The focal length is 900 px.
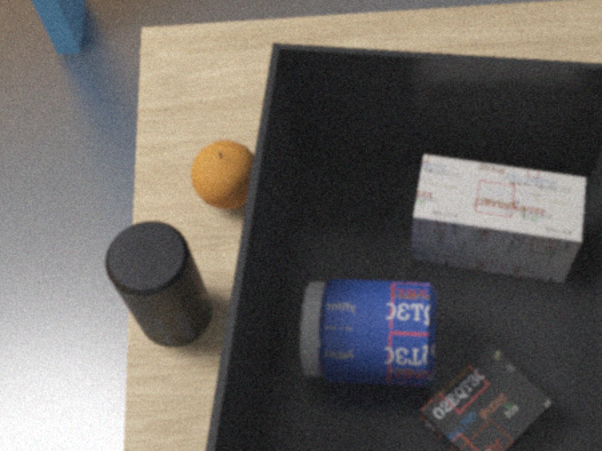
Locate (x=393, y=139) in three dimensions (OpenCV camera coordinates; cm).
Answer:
(8.6, -8.0, 83.4)

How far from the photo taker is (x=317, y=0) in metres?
2.16

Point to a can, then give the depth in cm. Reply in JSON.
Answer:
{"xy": [159, 283], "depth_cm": 69.9}

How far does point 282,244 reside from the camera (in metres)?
0.84

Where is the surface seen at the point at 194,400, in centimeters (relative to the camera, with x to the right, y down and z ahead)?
(-9.1, 15.1, 77.9)

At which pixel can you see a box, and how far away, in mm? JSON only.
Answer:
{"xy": [498, 218], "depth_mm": 742}

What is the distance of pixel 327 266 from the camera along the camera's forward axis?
2.711 feet

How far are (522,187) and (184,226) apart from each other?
318 mm

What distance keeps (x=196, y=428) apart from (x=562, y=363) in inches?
12.58

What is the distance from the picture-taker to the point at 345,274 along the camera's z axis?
0.82 metres

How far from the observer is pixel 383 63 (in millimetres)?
736

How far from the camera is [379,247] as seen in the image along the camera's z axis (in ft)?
2.73

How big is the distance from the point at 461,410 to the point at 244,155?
11.82 inches

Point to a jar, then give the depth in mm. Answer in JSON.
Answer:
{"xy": [369, 331], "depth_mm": 704}

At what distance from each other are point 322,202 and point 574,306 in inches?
9.99

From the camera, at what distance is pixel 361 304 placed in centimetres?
71.3

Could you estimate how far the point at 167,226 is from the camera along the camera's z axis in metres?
0.72
